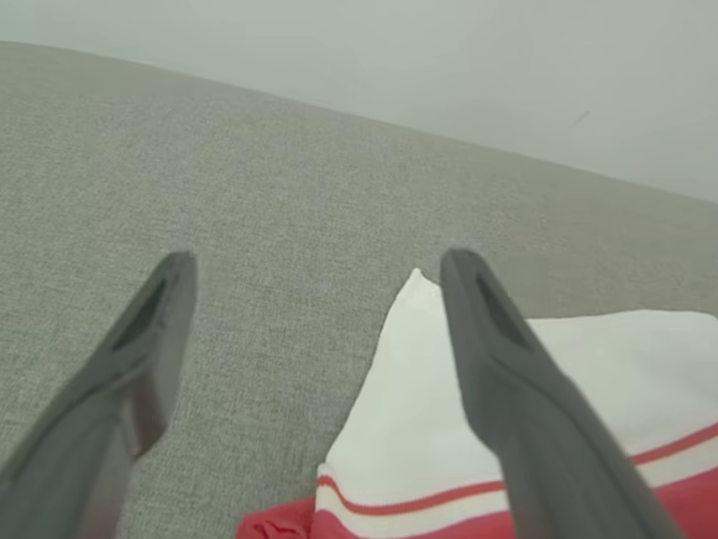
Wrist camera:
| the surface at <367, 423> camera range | 0.211 metres |
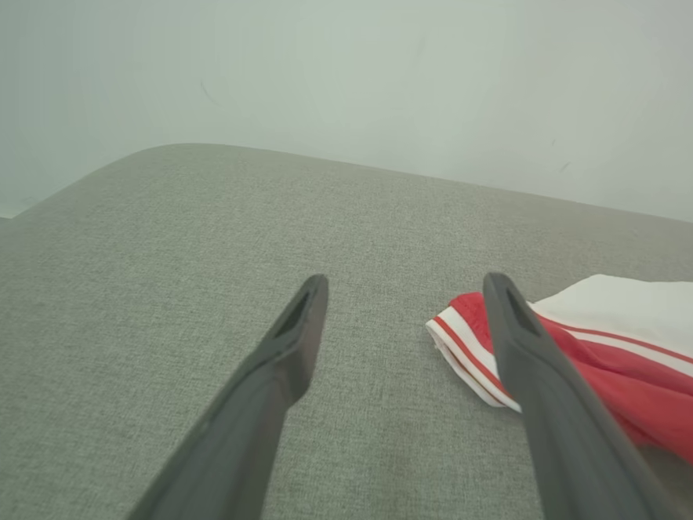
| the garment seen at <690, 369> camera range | 0.166 metres |
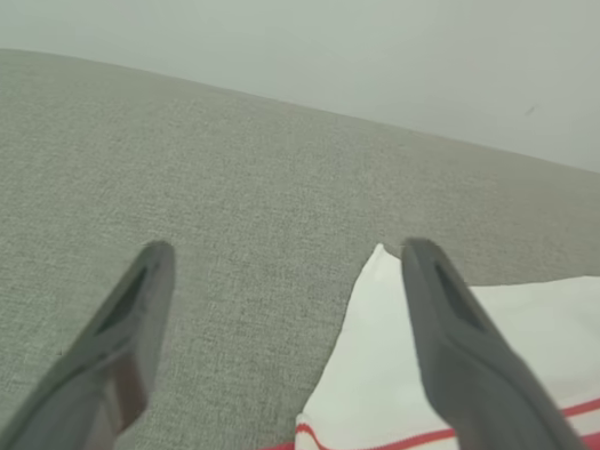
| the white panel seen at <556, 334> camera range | 0.237 metres |
